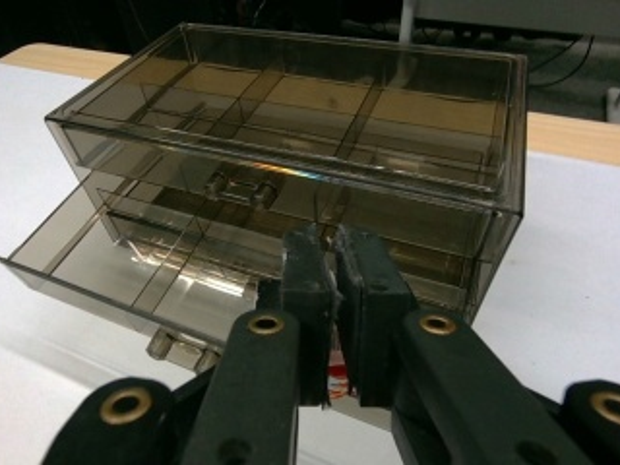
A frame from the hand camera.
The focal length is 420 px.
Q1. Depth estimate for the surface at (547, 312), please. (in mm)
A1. about 245 millimetres

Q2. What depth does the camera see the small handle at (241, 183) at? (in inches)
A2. about 7.8 inches

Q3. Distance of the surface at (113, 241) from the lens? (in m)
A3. about 0.290 metres

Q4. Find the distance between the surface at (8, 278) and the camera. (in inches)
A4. about 11.0 inches

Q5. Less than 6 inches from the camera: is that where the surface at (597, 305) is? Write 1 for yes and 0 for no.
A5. 0

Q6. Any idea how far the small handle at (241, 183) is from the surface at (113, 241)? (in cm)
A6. about 14.4 centimetres

